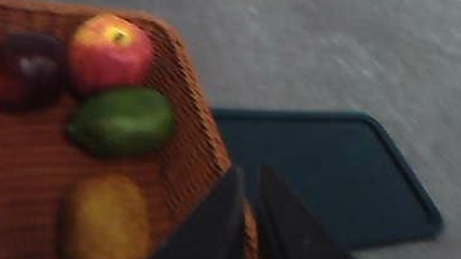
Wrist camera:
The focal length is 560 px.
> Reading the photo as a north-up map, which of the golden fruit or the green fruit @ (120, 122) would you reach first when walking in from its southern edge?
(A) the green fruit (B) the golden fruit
B
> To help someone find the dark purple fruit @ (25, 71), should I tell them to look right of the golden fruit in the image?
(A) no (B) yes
A
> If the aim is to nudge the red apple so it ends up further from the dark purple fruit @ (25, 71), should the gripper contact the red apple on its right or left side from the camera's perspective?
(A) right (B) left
B
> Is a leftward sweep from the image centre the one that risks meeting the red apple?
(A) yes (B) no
A
